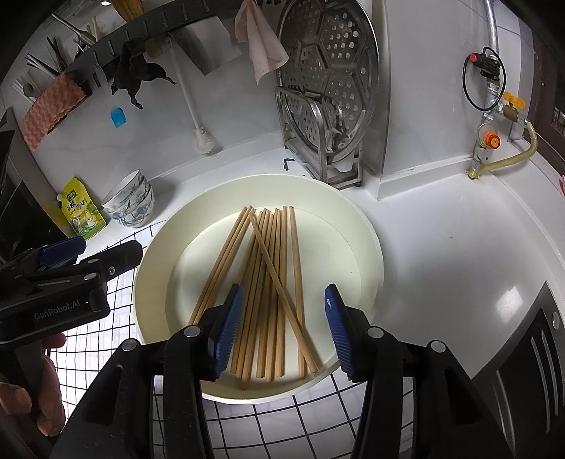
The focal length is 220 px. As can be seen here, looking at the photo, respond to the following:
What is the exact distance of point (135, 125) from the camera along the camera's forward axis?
0.35 m

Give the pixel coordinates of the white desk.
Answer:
(501, 293)

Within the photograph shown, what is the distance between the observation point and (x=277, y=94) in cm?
39.3

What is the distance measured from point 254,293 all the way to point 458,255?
31.1 centimetres

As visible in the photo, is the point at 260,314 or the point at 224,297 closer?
the point at 260,314

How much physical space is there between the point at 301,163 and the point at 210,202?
0.668ft

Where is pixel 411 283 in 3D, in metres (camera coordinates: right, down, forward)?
(0.170, 0.056, 0.249)

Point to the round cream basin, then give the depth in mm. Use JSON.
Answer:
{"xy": [367, 247], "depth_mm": 224}

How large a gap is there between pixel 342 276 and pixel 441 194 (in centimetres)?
29.2

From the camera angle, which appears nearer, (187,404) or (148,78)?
(187,404)

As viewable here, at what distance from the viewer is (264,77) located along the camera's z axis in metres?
0.38

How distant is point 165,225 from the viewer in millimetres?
280

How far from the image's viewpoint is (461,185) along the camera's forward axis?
34.7 cm

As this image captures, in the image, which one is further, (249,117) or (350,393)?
(249,117)

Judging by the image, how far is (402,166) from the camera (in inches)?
12.87

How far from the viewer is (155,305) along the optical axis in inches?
9.49

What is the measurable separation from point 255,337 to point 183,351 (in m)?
0.17

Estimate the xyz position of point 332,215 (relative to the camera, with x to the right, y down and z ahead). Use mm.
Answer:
(66, -34, 288)

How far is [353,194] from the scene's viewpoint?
1.211 ft
